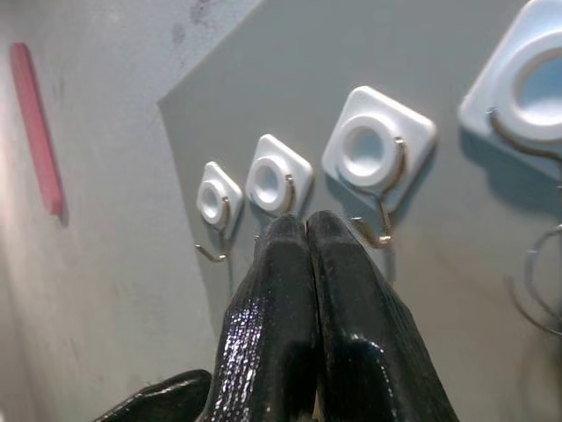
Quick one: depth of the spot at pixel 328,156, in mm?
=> The camera is 158 mm from the spot at pixel 328,156.
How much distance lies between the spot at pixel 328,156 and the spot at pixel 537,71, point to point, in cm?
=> Straight line: 8.1 cm.
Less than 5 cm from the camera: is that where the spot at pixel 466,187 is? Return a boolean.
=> False
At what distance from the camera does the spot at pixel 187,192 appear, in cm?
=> Maybe 27.4 cm.
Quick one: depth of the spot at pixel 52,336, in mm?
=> I'd say 915 mm.
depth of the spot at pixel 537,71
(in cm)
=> The camera is 9.5 cm from the spot at pixel 537,71.
